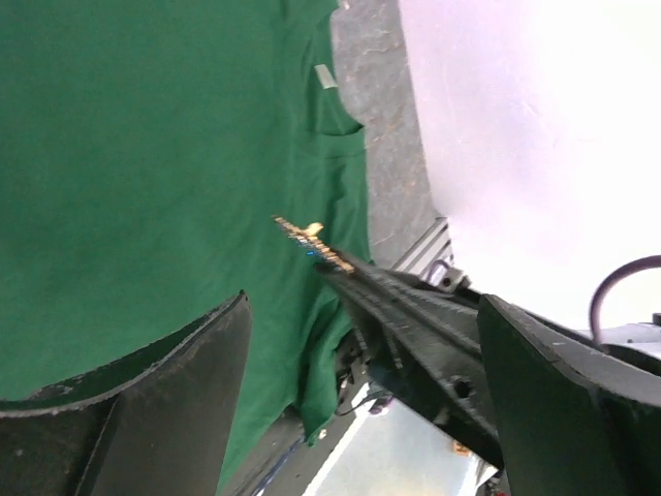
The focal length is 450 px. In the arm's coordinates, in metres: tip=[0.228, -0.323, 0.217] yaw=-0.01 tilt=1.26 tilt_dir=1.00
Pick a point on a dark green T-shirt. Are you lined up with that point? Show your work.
Dark green T-shirt: at (138, 124)
Where the gripper would land if lowered straight down: (61, 293)
Error right in the image ≈ 0.041 m
Error up in the image ≈ 0.110 m
Image right, in the arm's axes = (cos(yaw), sin(yaw)) = (cos(-0.01), sin(-0.01)) = (1.000, -0.010)
Image up, in the arm's axes = (-sin(yaw), cos(yaw)) = (0.010, 1.000)
Move = error right × image right + error up × image up = 0.041 × (1.000, -0.010) + 0.110 × (0.010, 1.000) = (0.042, 0.110) m
Target = tip + move = (0.228, -0.323) + (0.042, 0.110) = (0.270, -0.213) m
Length of the move = √(0.042² + 0.110²) = 0.118 m
Lined up (within 0.02 m)? 0.118 ≥ 0.02, so no
